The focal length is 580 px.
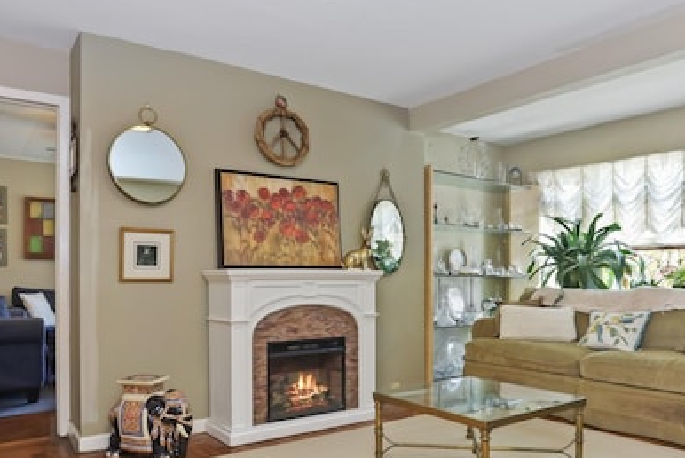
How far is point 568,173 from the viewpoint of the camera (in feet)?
19.5

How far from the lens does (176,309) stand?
12.3ft

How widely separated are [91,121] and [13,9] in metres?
0.67

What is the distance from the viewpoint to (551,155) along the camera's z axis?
6.11 m

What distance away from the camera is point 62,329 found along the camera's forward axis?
12.0ft

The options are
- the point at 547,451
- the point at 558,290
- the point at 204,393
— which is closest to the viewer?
the point at 547,451

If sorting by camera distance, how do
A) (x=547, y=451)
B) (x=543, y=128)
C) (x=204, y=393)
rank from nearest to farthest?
(x=547, y=451)
(x=204, y=393)
(x=543, y=128)

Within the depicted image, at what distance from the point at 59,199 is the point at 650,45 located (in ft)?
12.1

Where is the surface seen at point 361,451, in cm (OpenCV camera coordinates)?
(11, 132, 328)

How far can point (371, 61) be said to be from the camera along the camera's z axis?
4.02m

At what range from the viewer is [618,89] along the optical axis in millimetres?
4639

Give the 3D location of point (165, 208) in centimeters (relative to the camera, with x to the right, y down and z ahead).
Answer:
(-114, -12, 377)

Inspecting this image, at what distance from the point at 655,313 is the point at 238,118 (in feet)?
10.9

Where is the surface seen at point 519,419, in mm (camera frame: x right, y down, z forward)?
(817, 883, 2575)

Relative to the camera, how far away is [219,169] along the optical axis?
4010 millimetres

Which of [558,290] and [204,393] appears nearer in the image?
[204,393]

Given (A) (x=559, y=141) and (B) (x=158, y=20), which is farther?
(A) (x=559, y=141)

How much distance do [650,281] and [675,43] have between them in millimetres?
2695

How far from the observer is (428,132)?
16.8 ft

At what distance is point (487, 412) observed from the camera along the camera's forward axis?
2.61 m

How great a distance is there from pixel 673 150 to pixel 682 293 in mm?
1555

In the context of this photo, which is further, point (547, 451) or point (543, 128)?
point (543, 128)

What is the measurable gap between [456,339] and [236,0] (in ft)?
11.4
